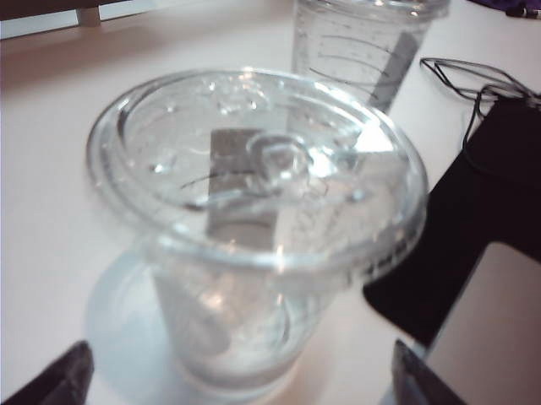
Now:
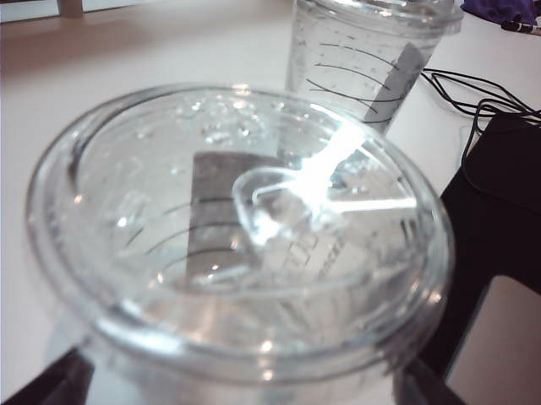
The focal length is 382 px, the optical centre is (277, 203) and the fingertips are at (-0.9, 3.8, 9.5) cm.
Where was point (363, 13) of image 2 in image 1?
[357, 4]
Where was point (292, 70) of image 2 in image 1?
[296, 62]
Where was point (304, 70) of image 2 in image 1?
[307, 61]
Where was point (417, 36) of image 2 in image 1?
[408, 22]
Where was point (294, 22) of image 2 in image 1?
[296, 17]
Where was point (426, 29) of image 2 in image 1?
[417, 14]
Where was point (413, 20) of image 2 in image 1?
[405, 7]
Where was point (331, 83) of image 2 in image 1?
[332, 71]
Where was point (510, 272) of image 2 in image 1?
[504, 239]
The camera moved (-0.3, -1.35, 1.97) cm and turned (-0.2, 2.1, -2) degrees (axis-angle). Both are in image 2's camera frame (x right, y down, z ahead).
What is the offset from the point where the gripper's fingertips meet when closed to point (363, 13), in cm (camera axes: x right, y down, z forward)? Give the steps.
In image 1: (357, 4)
Lens distortion: small
With the camera's turn undone = (357, 4) rotated by (0.2, -2.1, 2) degrees = (349, 6)
Disparity in x = 349 - 363 = -14 px
Pixels from centre = 349 - 277 = 72 px
Depth = (focal length * move right - pixels from centre * move ahead) / disparity = (382 * (-0.3) - 72 * 1.97) / (-14) = (-114.6 - 141.84) / (-14) = -256.44 / (-14) = 18.3 cm
Right of the camera = (x - centre x) * depth / focal length = (363 - 277) * 18.3 / 382 = 4.1 cm
Down from the camera = (y - centre y) * depth / focal length = (13 - 203) * 18.3 / 382 = -9.1 cm
From the fingertips = (right, down, depth) - fingertips = (4.1, -9.1, 18.3) - (-0.9, 3.8, 9.5) = (5.0, -12.9, 8.8) cm
Would closing now pinch that exact spot? no
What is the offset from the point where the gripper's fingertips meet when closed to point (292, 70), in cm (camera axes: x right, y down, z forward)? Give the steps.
In image 1: (296, 62)
Lens distortion: small
With the camera's turn undone = (296, 62) rotated by (0.2, -2.1, 2) degrees = (287, 61)
Disparity in y = 61 - 70 = -9 px, too small to triangulate
Depth: about 24.0 cm
Right of the camera = (x - centre x) * depth / focal length = (292 - 277) * 24.0 / 382 = 0.9 cm
Down from the camera = (y - centre y) * depth / focal length = (70 - 203) * 24.0 / 382 = -8.4 cm
From the fingertips = (right, down, depth) - fingertips = (0.9, -8.4, 24.0) - (-0.9, 3.8, 9.5) = (1.8, -12.2, 14.5) cm
Would closing now pinch that exact spot? no
